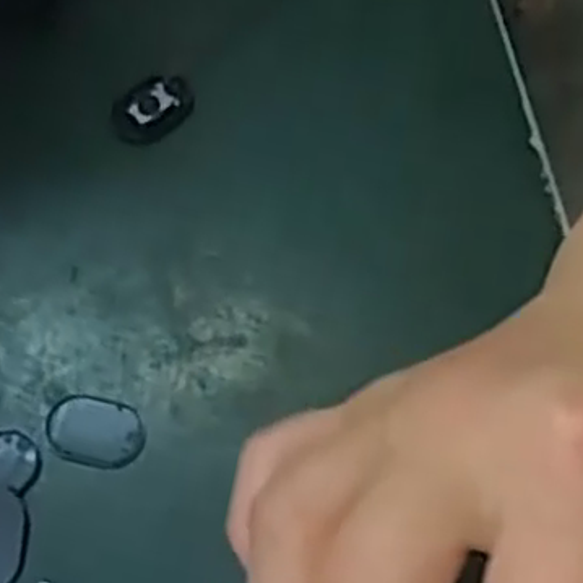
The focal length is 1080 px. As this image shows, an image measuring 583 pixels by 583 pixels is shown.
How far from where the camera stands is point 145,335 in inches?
12.79

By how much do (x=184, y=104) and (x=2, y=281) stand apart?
0.278ft

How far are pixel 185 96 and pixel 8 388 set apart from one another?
4.55 inches

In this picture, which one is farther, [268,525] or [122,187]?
[122,187]

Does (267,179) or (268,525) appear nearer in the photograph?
(268,525)

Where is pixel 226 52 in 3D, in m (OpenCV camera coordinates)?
(-0.022, -0.082, 0.370)

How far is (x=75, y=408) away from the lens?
314mm

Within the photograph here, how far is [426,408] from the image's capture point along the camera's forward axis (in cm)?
20.9

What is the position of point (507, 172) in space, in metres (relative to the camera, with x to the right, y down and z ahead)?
(0.069, -0.038, 0.349)

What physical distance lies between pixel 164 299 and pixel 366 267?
0.063m

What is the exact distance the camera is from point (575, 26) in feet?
4.284

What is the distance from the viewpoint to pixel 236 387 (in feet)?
1.035

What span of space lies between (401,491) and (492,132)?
0.186m

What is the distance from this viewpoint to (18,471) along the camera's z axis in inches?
11.97

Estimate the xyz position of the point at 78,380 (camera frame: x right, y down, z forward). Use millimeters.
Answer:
(-63, 26, 317)

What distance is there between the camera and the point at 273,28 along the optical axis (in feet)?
1.230

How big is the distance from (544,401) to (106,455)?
0.152 m

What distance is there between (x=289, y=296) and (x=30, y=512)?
100 millimetres

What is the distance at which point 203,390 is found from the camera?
12.44 inches

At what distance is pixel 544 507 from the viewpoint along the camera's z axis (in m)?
0.191
